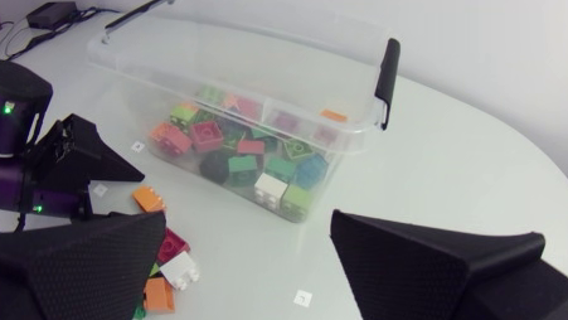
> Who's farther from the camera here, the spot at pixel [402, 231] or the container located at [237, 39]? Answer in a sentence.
Measured from the camera, the farther of the spot at pixel [402, 231] and the container located at [237, 39] is the container located at [237, 39].
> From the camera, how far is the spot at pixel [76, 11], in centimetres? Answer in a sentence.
The depth of the spot at pixel [76, 11] is 66.4 cm.
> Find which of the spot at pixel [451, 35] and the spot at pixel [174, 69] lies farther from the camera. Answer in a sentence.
Checking the spot at pixel [451, 35] against the spot at pixel [174, 69], the farther from the camera turns out to be the spot at pixel [451, 35].
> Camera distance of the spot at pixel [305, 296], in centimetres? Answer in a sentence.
The range from the camera to the spot at pixel [305, 296] is 26.9 cm.
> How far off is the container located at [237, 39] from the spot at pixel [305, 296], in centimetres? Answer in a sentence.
Taking depth into account, the spot at pixel [305, 296] and the container located at [237, 39] are 31.8 cm apart.
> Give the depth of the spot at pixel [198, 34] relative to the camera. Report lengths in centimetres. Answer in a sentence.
The spot at pixel [198, 34] appears at a camera distance of 36.3 cm.
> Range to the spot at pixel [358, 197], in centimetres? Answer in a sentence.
Looking through the camera, the spot at pixel [358, 197] is about 34.9 cm away.
